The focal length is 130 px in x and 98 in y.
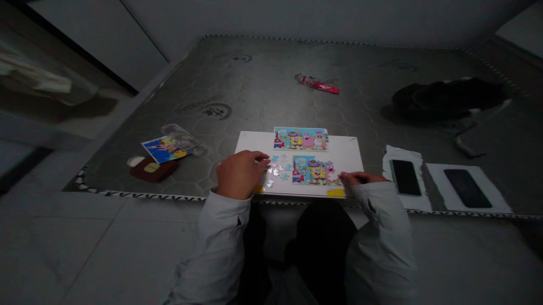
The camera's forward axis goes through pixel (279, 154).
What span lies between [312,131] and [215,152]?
364 mm

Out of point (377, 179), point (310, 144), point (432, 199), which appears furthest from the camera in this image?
point (432, 199)

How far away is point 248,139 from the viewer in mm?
372

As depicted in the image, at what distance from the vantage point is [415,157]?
1.598 ft

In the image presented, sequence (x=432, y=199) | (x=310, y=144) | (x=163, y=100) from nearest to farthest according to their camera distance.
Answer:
(x=310, y=144)
(x=432, y=199)
(x=163, y=100)

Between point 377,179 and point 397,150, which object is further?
point 397,150

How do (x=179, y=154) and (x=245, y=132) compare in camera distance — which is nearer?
(x=245, y=132)

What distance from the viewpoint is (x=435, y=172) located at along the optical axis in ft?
1.552

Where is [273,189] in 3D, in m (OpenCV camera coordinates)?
(-0.015, 0.111, 0.318)

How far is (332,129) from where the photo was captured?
568mm

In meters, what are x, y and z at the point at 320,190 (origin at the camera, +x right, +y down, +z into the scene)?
(0.099, 0.114, 0.319)

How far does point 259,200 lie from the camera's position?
42.1 centimetres

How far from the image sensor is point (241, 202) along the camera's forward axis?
7.78 inches

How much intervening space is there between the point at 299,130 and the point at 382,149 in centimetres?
37.9

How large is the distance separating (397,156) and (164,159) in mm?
831

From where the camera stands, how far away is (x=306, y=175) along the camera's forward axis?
0.331m

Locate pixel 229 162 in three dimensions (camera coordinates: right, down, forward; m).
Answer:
(-0.090, 0.018, 0.233)

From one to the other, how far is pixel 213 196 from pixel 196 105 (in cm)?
62.4

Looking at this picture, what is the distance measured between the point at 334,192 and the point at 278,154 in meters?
0.185

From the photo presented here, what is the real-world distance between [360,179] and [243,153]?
0.879 feet

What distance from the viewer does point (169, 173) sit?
0.450 m

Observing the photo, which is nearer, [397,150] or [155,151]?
[155,151]

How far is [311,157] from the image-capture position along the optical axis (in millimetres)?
355
